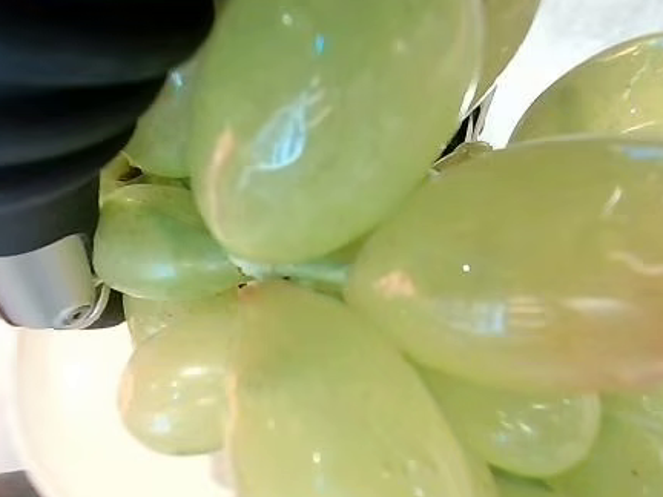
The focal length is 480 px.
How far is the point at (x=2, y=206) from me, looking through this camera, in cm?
Close to 6.1cm.
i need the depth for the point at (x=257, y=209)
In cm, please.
About 6.1cm from the camera.
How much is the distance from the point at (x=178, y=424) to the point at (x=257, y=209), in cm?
Estimated: 4.0cm.
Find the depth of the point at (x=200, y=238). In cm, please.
The camera is 7.7cm from the point at (x=200, y=238).
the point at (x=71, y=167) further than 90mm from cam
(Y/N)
N
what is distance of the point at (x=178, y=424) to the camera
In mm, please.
Depth: 77mm.
